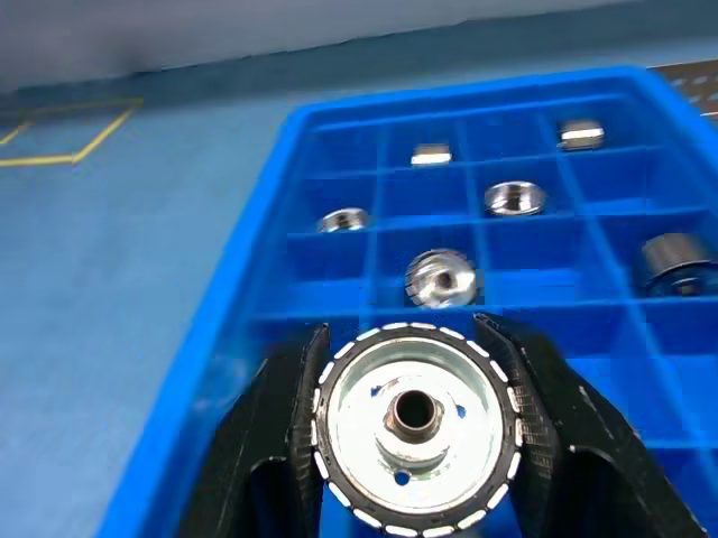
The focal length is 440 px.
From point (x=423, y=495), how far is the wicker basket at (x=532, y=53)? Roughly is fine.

No wicker basket in view, so I can't say.

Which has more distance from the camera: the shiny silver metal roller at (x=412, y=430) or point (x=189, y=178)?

It's point (x=189, y=178).

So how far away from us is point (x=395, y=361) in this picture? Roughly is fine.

It's roughly 9 centimetres from the lens.

